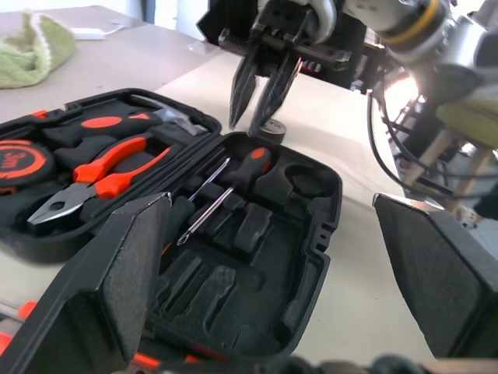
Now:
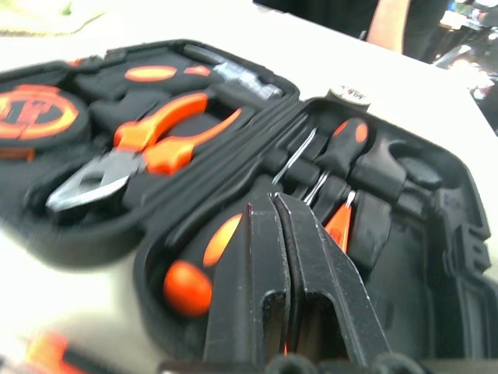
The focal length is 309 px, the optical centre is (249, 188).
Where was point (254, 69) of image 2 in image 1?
[187, 111]
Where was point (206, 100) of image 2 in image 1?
[145, 141]
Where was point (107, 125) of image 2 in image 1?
[68, 166]
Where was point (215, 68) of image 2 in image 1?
[155, 113]
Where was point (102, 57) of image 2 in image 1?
[63, 110]
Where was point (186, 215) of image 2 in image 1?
hidden
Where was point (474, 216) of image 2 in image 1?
[333, 215]
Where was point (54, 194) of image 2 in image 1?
[31, 215]
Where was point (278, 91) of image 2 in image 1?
[204, 128]
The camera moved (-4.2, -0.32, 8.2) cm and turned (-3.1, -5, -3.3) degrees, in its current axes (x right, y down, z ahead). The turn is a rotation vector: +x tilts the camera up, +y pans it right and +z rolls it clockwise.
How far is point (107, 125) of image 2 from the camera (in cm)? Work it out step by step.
Match in image 1: (68, 166)
Lens distortion: small
Corrected for the turn = (68, 166) rotated by (3.1, 5, 3.3) degrees = (104, 141)
Parallax in y = 141 - 125 = 16 px
Pixels from centre = 141 - 188 = -47 px
Depth = (focal length · move down - pixels from centre · move ahead) / parallax = (309 · (-0.32) - (-47) · 8.2) / 16 = (-98.88 - (-385.4)) / 16 = 286.52 / 16 = 17.9 cm
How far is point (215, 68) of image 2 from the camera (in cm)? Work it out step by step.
Match in image 1: (155, 113)
Lens distortion: small
Corrected for the turn = (155, 113) rotated by (3.1, 5, 3.3) degrees = (187, 92)
Parallax in x = 187 - 215 = -28 px
Pixels from centre = 187 - 249 = -62 px
Depth = (focal length · move right - pixels from centre · move ahead) / parallax = (309 · (-4.2) - (-62) · 8.2) / (-28) = (-1297.8 - (-508.4)) / (-28) = -789.4 / (-28) = 28.2 cm
